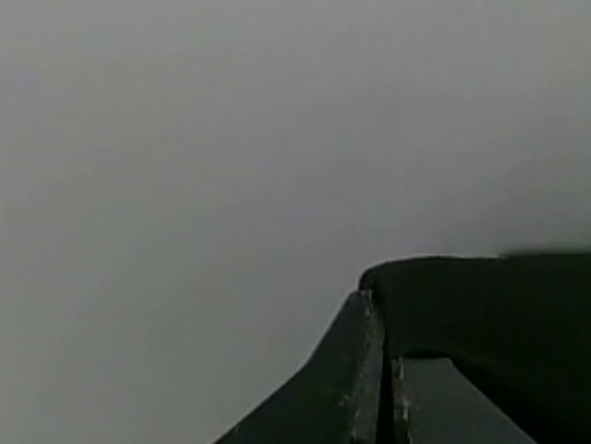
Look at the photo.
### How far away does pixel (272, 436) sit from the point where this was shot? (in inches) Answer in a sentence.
Pixel (272, 436) sits about 3.5 inches away.

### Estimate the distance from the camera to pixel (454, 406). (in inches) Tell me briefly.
Depth: 3.7 inches.

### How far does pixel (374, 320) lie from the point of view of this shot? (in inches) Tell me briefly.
Looks like 5.1 inches.

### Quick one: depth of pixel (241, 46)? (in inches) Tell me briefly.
9.7 inches from the camera.

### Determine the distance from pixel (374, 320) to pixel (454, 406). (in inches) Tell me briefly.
roughly 1.4 inches

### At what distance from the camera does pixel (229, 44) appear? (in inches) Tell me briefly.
About 9.6 inches.

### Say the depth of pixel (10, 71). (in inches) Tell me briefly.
About 8.1 inches from the camera.

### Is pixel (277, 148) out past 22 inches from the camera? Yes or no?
No.

